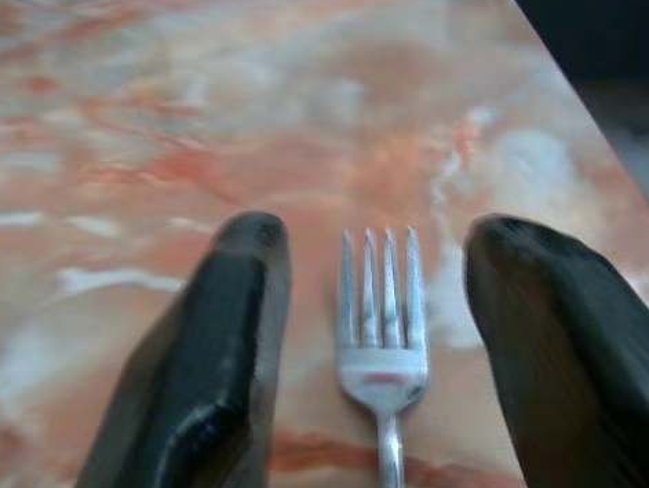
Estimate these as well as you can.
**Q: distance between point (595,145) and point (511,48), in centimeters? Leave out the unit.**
9

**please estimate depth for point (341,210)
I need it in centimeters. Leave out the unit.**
20

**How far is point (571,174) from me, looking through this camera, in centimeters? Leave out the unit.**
20

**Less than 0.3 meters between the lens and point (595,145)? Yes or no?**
Yes.

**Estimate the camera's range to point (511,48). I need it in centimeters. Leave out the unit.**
28

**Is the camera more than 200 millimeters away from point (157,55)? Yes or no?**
Yes.

